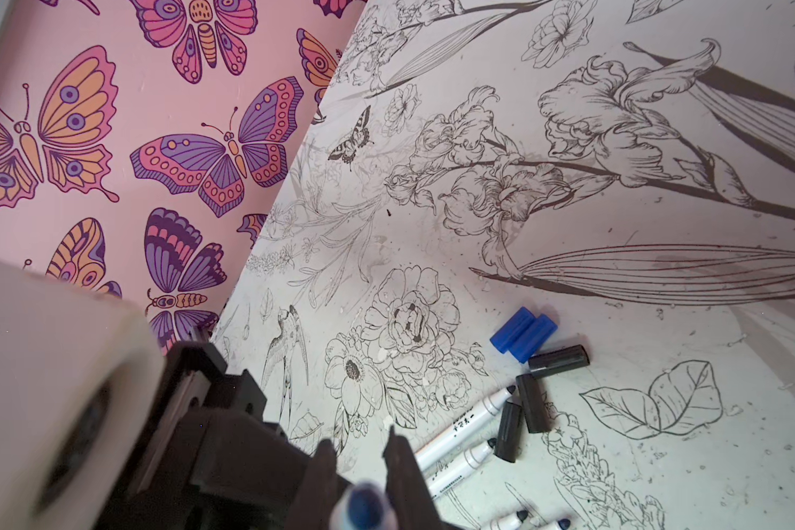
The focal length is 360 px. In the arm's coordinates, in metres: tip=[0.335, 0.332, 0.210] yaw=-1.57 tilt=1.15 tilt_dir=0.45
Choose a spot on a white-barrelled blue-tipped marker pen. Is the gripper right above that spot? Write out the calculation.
White-barrelled blue-tipped marker pen: at (364, 523)
Where the gripper would land: (580, 459)
Error right in the image ~ 0.020 m (as if seen from straight overhead; perspective puts the point's pixel left of the landing spot)
Error up in the image ~ -0.010 m
Image right, in the arm's axes = (cos(yaw), sin(yaw)) = (cos(-1.57), sin(-1.57)) = (0.001, -1.000)
Image up, in the arm's axes = (-sin(yaw), cos(yaw)) = (1.000, 0.001)
Move = error right * image right + error up * image up = 0.020 * (0.001, -1.000) + (-0.010) * (1.000, 0.001) = (-0.010, -0.020) m
Goal = tip + move = (0.335, 0.332) + (-0.010, -0.020) = (0.325, 0.312) m
Distance to move = sqrt((-0.010)**2 + (-0.020)**2) = 0.022 m
Lined up (within 0.02 m)? 0.022 >= 0.02, so no
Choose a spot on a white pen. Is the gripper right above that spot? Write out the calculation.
White pen: at (478, 416)
Where the gripper would land: (580, 459)
Error right in the image ~ -0.057 m
Error up in the image ~ 0.026 m
Image right, in the arm's axes = (cos(yaw), sin(yaw)) = (cos(-1.57), sin(-1.57)) = (0.001, -1.000)
Image up, in the arm's axes = (-sin(yaw), cos(yaw)) = (1.000, 0.001)
Move = error right * image right + error up * image up = -0.057 * (0.001, -1.000) + 0.026 * (1.000, 0.001) = (0.026, 0.057) m
Goal = tip + move = (0.335, 0.332) + (0.026, 0.057) = (0.361, 0.389) m
Distance to move = sqrt(0.026**2 + 0.057**2) = 0.063 m
Lined up (within 0.02 m)? 0.063 >= 0.02, so no
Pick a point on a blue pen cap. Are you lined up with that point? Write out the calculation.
Blue pen cap: at (521, 320)
Where the gripper would land: (580, 459)
Error right in the image ~ -0.013 m
Error up in the image ~ 0.082 m
Image right, in the arm's axes = (cos(yaw), sin(yaw)) = (cos(-1.57), sin(-1.57)) = (0.001, -1.000)
Image up, in the arm's axes = (-sin(yaw), cos(yaw)) = (1.000, 0.001)
Move = error right * image right + error up * image up = -0.013 * (0.001, -1.000) + 0.082 * (1.000, 0.001) = (0.082, 0.013) m
Goal = tip + move = (0.335, 0.332) + (0.082, 0.013) = (0.417, 0.345) m
Distance to move = sqrt(0.082**2 + 0.013**2) = 0.083 m
Lined up (within 0.02 m)? 0.083 >= 0.02, so no
